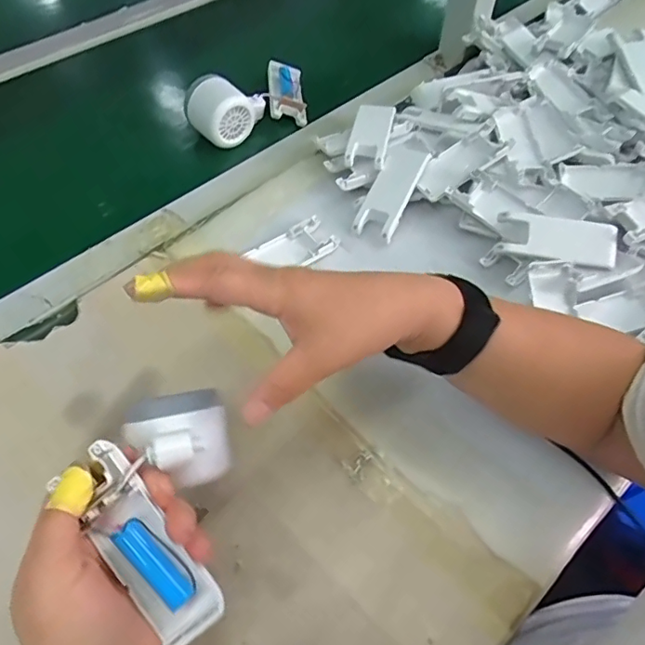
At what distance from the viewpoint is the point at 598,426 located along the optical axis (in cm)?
36.3

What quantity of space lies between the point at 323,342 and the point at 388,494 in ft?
0.49

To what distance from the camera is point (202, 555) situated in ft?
0.89

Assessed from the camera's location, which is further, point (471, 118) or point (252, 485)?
point (471, 118)

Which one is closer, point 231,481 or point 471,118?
point 231,481

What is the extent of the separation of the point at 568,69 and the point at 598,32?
2.45 inches

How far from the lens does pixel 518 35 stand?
1.922 ft

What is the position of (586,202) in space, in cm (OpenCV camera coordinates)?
(23.4, -10.6, 46.9)

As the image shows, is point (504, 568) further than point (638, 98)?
No

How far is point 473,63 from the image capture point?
61.6 cm

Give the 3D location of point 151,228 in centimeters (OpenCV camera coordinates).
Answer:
(-15.8, -8.8, 49.4)

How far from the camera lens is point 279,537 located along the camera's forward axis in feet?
1.18

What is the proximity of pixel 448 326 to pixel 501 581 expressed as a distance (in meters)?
0.18

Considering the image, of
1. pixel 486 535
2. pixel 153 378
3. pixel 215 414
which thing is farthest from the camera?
pixel 153 378

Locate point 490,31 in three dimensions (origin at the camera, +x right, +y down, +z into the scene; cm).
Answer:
(18.9, -32.8, 59.8)

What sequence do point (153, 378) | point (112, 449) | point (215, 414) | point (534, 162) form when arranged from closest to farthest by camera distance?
point (112, 449) → point (215, 414) → point (153, 378) → point (534, 162)

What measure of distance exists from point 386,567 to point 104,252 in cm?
34.9

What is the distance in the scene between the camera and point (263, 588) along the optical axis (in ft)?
1.11

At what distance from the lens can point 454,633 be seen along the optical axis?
33.3 centimetres

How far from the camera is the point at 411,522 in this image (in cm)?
36.9

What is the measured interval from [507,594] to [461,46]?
0.57 metres

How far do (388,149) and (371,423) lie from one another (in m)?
0.28

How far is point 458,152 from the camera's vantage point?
0.51m
